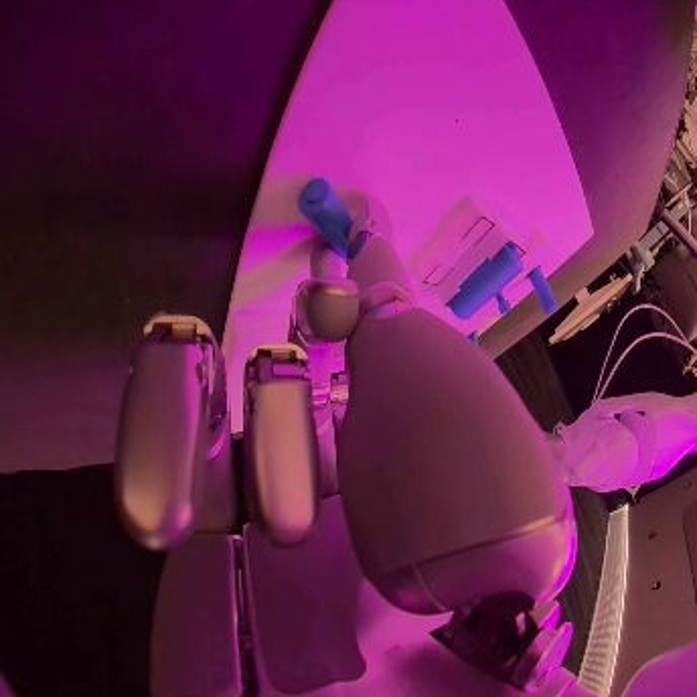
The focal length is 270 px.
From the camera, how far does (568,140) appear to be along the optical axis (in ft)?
0.377

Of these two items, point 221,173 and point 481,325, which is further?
point 481,325

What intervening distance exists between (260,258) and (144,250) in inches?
2.09

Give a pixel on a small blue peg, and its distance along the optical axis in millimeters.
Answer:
[323, 213], 101 millimeters

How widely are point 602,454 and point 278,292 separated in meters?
0.394

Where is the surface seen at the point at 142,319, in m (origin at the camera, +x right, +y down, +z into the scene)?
(-0.112, -0.011, 0.126)

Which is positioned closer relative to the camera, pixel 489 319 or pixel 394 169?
pixel 394 169

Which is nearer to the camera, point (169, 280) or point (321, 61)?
point (321, 61)

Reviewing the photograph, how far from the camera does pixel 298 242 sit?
0.124m

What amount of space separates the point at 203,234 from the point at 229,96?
0.050 metres

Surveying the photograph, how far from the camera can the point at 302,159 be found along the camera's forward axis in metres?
0.091

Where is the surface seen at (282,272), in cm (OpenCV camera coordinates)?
(-3.4, -3.1, 13.6)

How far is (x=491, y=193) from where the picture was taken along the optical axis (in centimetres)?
13.7

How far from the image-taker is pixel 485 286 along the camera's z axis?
173 millimetres

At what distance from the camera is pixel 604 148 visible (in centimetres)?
12.8

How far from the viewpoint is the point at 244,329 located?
162 mm

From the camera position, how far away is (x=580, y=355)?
1.946m

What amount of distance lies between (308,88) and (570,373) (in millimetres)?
2899
